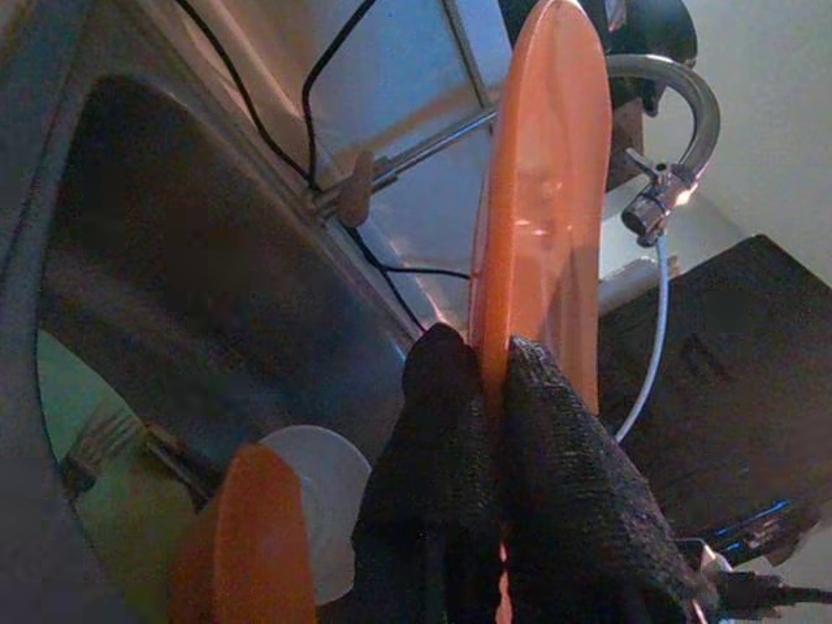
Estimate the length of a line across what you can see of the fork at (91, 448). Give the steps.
Real span ≈ 2.6 cm
Edge pixels: (77, 437), (107, 462)
Span in pixels = sqrt((107 - 77)^2 + (462 - 437)^2) = 39 px
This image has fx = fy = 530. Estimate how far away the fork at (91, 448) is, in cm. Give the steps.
Distance = focal length * real span / span in pixels = 530 * 2.6 / 39 = 35.3 cm
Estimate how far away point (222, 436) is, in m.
0.491
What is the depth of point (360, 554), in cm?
6.0
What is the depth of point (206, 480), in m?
0.443
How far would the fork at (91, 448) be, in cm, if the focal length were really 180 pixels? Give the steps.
Distance = focal length * real span / span in pixels = 180 * 2.6 / 39 = 12.0 cm
